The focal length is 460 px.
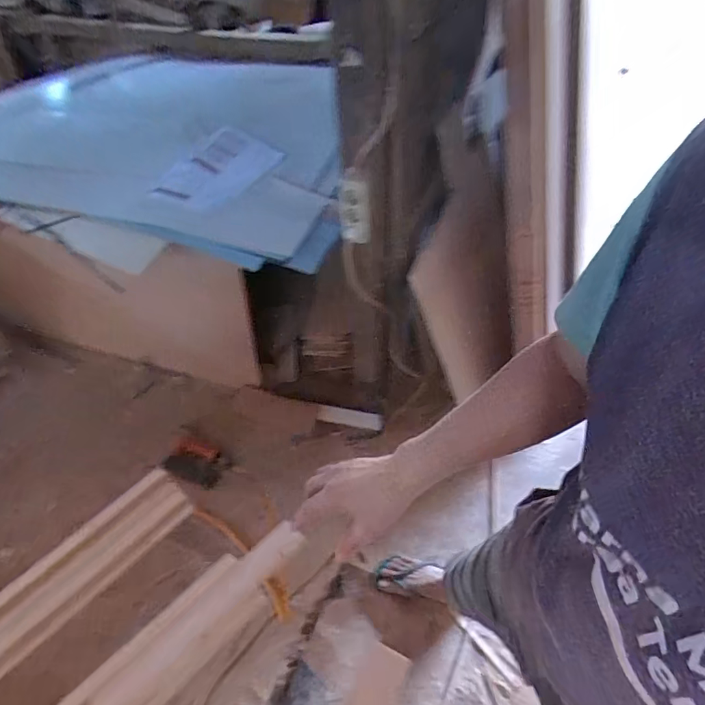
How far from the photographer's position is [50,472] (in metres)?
1.920

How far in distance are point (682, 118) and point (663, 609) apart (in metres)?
1.771

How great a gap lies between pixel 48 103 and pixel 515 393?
2191 mm

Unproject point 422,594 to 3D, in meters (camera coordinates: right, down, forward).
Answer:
(0.195, 0.672, 1.273)

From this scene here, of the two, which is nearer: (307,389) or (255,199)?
(255,199)

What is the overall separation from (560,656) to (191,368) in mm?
1872

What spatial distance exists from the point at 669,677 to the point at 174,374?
2.012 m

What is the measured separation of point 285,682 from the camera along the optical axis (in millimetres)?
1204

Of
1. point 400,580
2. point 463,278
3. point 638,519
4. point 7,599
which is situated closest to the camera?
point 638,519

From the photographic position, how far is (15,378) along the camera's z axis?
195.0 centimetres

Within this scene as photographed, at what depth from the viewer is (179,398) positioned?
210.2 centimetres

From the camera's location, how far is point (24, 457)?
6.179 feet

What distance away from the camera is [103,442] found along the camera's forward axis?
6.640 feet

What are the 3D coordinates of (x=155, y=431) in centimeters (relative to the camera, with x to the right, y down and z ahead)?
(-91.0, 36.5, 211.4)

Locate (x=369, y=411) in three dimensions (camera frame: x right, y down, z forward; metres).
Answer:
(0.065, 0.220, 1.702)

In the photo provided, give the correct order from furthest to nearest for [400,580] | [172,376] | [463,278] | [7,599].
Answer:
[172,376] → [463,278] → [400,580] → [7,599]

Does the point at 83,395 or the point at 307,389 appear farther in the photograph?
the point at 83,395

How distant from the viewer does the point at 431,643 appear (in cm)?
121.3

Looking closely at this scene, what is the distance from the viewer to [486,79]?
1.455 m

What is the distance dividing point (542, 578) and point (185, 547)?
51.45 inches

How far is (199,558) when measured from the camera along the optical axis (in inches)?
57.27

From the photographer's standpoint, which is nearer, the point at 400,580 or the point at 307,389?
the point at 400,580

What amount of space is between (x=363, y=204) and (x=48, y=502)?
1.824m
